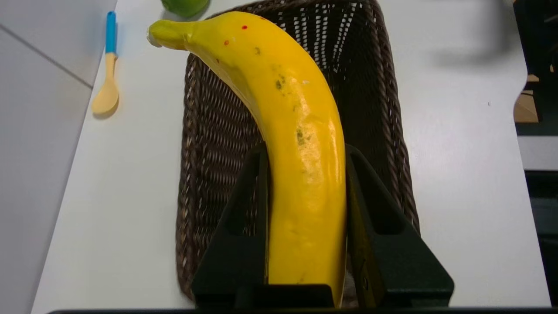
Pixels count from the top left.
1. Which of the two, the spot at (532, 77) or the basket @ (205, 144), is further from the camera?
(A) the spot at (532, 77)
(B) the basket @ (205, 144)
(A) the spot at (532, 77)
2. Q: distance between the spot at (93, 199) and the banana @ (296, 131)?
(A) 13.0 centimeters
(B) 23.0 centimeters
(C) 40.9 centimeters
(C) 40.9 centimeters
3. Please identify which of the banana @ (296, 131) and the spot at (93, 199) is nearest the camera.
(A) the spot at (93, 199)
(B) the banana @ (296, 131)
(B) the banana @ (296, 131)
4. For this image, determine the depth of the spot at (90, 226).
(A) 21.9 centimeters
(B) 67.7 centimeters
(C) 38.5 centimeters
(C) 38.5 centimeters
